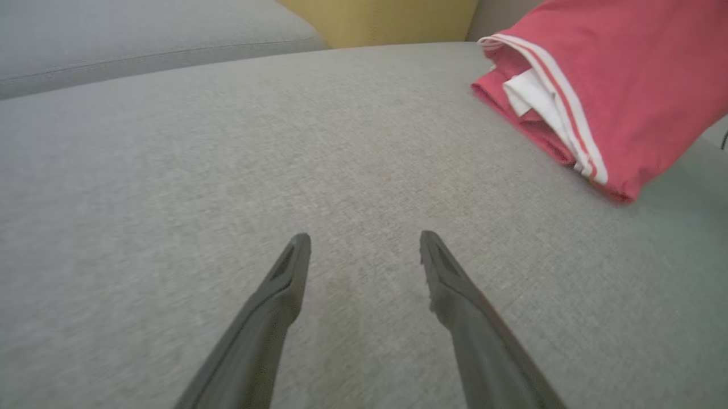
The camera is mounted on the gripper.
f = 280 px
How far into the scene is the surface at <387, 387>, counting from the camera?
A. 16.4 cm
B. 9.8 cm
B.
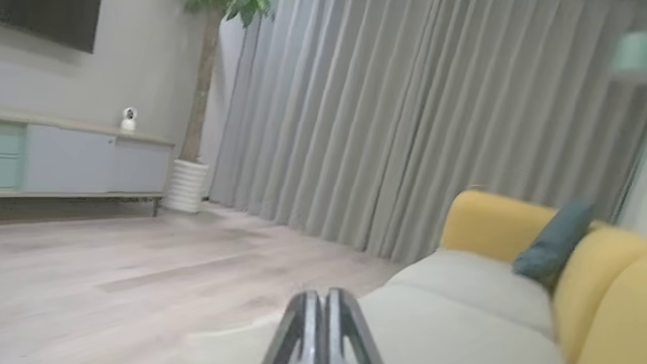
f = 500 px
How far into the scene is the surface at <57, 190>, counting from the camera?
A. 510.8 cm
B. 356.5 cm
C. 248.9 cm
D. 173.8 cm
C.
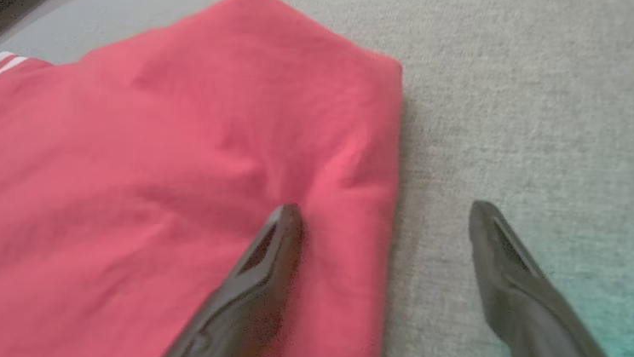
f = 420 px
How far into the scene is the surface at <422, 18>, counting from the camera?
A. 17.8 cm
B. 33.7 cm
A.
